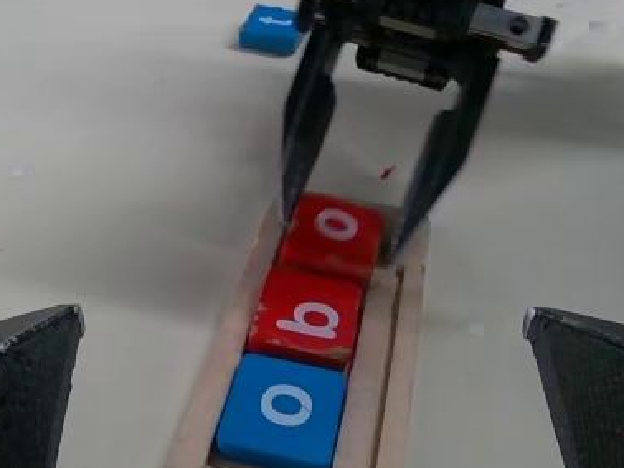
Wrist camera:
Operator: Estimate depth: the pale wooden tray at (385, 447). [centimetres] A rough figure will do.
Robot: roughly 18 cm
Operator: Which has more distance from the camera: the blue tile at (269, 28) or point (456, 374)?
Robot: the blue tile at (269, 28)
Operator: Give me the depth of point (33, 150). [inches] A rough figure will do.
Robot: roughly 11 in
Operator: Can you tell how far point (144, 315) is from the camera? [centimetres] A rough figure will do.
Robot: roughly 21 cm
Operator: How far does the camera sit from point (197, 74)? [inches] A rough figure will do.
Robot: roughly 13 in
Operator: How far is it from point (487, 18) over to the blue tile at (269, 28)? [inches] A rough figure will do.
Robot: roughly 6 in
